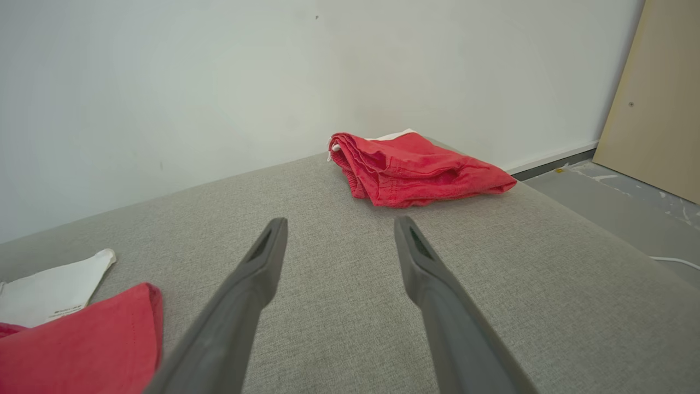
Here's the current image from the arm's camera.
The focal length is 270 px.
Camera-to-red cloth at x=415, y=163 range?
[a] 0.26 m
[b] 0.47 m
[a] 0.26 m
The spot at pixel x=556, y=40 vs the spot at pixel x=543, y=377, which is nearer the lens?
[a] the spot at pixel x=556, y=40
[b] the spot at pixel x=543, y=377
[b] the spot at pixel x=543, y=377
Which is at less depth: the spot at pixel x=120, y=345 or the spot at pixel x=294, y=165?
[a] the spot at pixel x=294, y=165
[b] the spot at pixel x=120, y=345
[b] the spot at pixel x=120, y=345
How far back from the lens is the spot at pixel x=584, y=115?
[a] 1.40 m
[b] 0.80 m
[b] 0.80 m
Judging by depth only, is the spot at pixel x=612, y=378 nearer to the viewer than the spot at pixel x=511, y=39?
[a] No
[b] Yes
[b] Yes
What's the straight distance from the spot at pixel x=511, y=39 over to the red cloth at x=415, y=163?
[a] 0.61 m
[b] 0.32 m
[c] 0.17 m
[a] 0.61 m
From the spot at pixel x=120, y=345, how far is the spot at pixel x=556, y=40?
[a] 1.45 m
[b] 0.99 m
[b] 0.99 m
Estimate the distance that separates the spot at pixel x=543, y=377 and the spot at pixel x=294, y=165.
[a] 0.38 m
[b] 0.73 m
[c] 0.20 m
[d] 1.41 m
[a] 0.38 m
